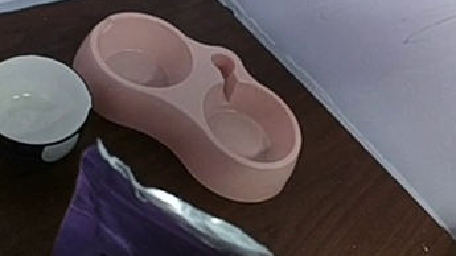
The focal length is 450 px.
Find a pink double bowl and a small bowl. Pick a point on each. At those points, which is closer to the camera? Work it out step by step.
Pink double bowl: at (183, 90), depth ≈ 49.8 cm
Small bowl: at (35, 102), depth ≈ 41.3 cm
Comparison: 41.3 < 49.8
Answer: small bowl
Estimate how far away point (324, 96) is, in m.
0.757
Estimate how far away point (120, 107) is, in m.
0.472
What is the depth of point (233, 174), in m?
0.480
